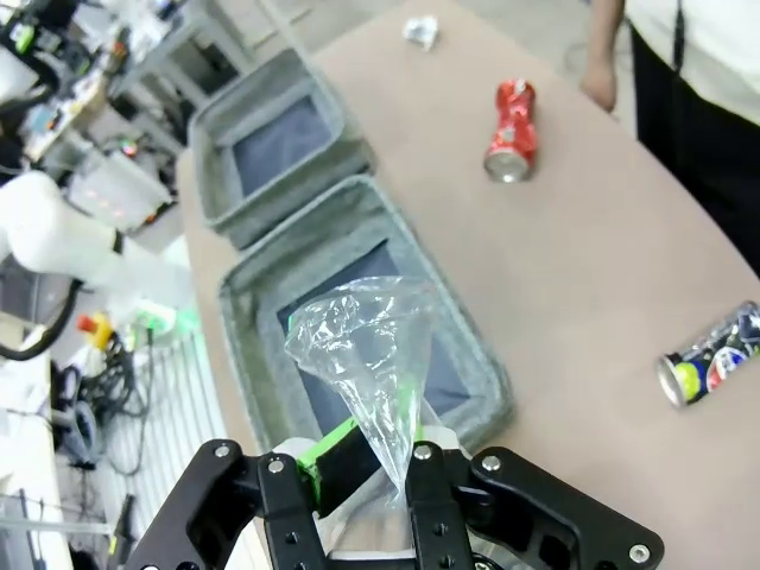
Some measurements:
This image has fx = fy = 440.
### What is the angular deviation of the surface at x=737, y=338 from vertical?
89 degrees

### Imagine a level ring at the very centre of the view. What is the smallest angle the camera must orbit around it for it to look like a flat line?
57 degrees

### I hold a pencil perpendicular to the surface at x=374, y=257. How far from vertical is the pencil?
5 degrees

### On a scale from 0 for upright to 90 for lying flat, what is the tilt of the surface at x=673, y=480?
90 degrees

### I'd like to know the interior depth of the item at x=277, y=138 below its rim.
3 inches

